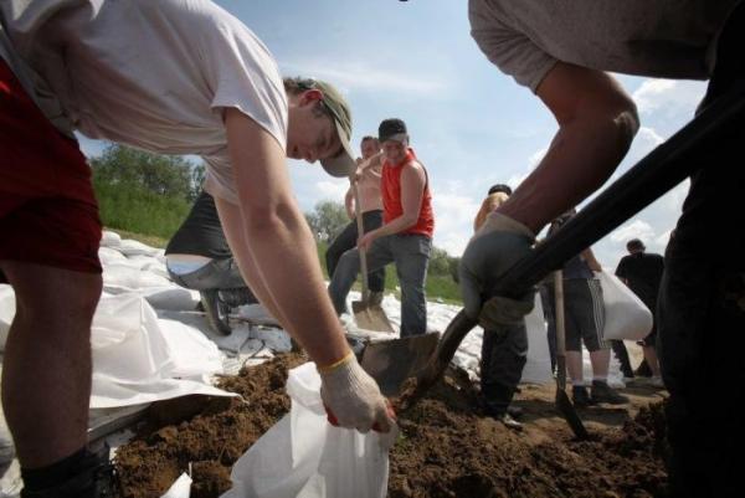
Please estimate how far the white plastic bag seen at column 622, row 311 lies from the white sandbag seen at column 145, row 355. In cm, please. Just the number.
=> 241
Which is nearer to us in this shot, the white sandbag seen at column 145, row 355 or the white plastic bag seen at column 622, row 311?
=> white sandbag
